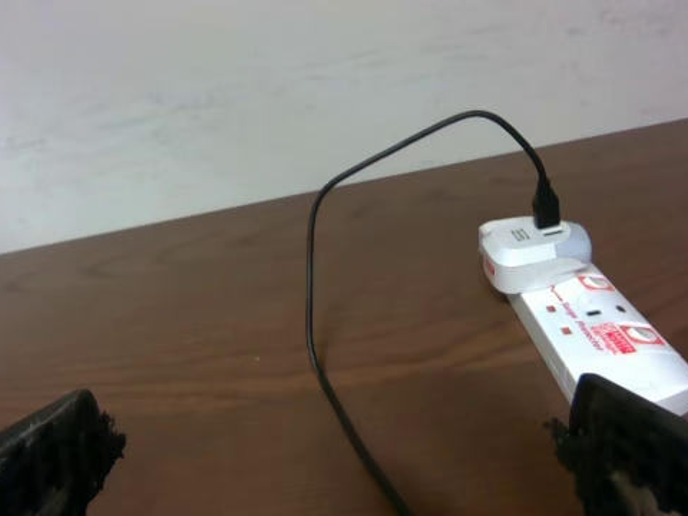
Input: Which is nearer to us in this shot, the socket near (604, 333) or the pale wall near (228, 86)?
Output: socket
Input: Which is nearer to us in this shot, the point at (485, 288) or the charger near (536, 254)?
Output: charger near (536, 254)
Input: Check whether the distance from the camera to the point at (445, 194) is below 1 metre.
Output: Yes
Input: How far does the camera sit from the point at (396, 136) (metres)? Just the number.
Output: 0.592
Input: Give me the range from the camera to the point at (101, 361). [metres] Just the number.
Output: 0.397
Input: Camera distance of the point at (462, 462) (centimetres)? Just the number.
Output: 25.8
